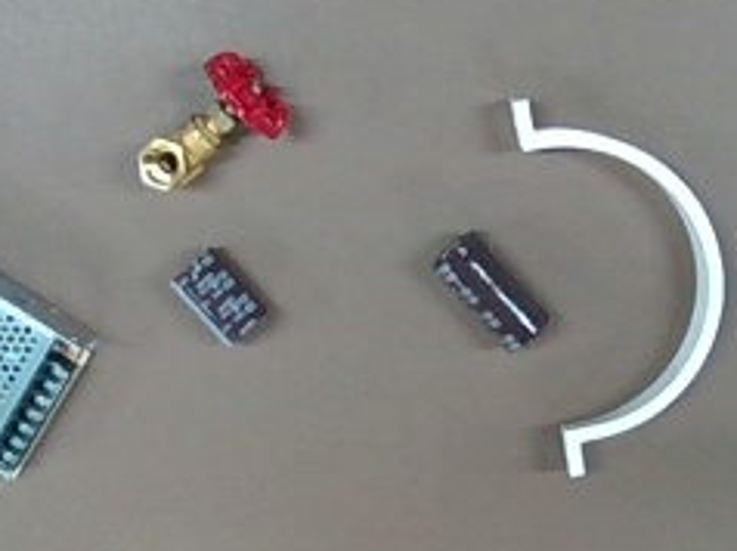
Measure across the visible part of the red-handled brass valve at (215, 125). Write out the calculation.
Actual size ≈ 7.6 cm
Opposite edges: (154, 187), (261, 80)
Size in pixels = √((261 - 154)² + (187 - 80)²) = 151 px
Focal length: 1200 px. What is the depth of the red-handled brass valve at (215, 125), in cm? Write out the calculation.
Depth = focal length · actual size / size in pixels = 1200 · 7.6 / 151 = 60.4 cm
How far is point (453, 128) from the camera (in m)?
0.626
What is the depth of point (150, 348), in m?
0.658
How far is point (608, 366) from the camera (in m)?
0.643
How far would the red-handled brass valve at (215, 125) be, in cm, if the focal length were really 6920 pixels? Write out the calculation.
Depth = focal length · actual size / size in pixels = 6920 · 7.6 / 151 = 348.3 cm
